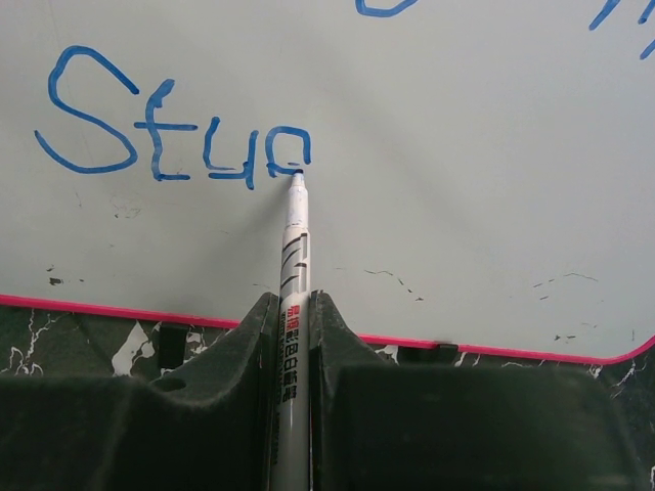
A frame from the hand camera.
Q1. quick q: pixel 557,247 farther from cam than pixel 137,205?
A) No
B) Yes
A1. B

Q2. Say the depth of pixel 570,335.
A) 57.7 cm
B) 116.8 cm
C) 28.5 cm
D) 236.4 cm
A2. C

Q3. please estimate depth for pixel 161,81
A) 15.1 cm
B) 3.3 cm
C) 7.1 cm
D) 32.4 cm
A3. A

Q4. How much more distant than pixel 455,389 is pixel 558,115?
A) 14.4 cm
B) 29.8 cm
A4. A

Q5. Work out how far pixel 488,79 is from the camera's viewpoint.
A) 10.2 cm
B) 16.5 cm
C) 26.6 cm
A5. B

